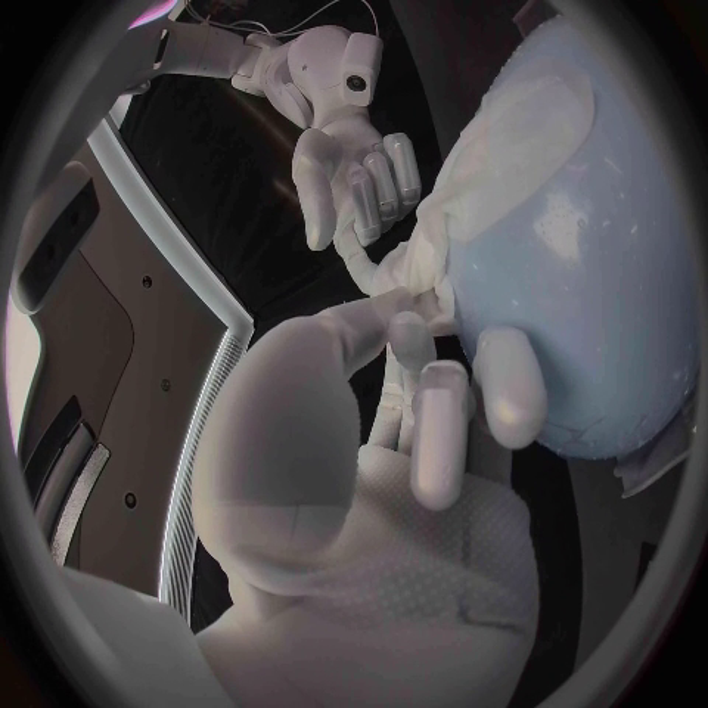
Please report the distance between the lens and the spot at pixel (207, 387). Report lengths in mm. No need to be exact. Just the number.
=> 1021
What distance is the spot at pixel (227, 245) from the camera at, in mm? No need to be exact. Just the number.
=> 1033
depth from camera for the spot at pixel (275, 179)
Report lengths in mm. No need to be exact. Just the number.
=> 793
Who's farther from the camera here, the spot at pixel (241, 164) or the spot at pixel (216, 292)?
=> spot at pixel (216, 292)
Tell me which of the spot at pixel (198, 337) and the spot at pixel (275, 204) is more distant from the lens.
=> spot at pixel (198, 337)
Give me the direct distance from the spot at pixel (198, 337) to the spot at pixel (216, 292). Report lengths in mm. No need to be exact. Just the number.
=> 282
